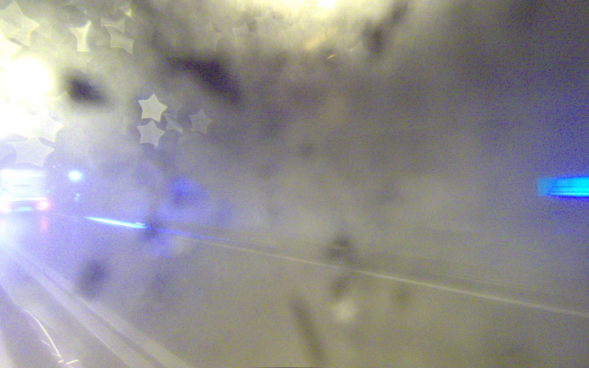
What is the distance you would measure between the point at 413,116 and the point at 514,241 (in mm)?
2851

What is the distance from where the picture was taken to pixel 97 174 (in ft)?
88.2

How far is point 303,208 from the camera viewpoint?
8.21 m

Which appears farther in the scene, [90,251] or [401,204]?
[90,251]

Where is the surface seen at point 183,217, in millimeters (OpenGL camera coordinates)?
(-4163, -1308, -12030)

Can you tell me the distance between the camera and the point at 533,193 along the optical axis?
5002 mm

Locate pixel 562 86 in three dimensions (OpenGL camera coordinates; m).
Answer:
(4.28, 1.47, -4.80)

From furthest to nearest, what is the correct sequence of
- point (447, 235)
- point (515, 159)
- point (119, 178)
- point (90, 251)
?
point (119, 178)
point (90, 251)
point (447, 235)
point (515, 159)

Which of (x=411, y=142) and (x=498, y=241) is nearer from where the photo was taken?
(x=498, y=241)

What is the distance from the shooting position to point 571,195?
15.6 ft

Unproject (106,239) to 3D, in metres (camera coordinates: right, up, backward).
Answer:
(-5.49, -1.64, -9.18)

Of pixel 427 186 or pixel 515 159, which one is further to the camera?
pixel 427 186

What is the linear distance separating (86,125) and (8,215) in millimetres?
5897

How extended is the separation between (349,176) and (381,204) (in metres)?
1.04

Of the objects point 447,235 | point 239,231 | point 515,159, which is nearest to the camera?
point 515,159

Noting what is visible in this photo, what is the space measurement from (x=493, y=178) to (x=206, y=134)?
29.1ft

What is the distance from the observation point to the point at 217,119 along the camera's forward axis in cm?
1050

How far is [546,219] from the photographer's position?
16.1ft

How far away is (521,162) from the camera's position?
5182 millimetres

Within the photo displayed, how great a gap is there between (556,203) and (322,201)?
14.8 feet

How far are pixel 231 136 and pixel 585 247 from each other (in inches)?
350

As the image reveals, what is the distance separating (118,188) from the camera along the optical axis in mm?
23578

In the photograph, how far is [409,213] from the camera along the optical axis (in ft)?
20.8
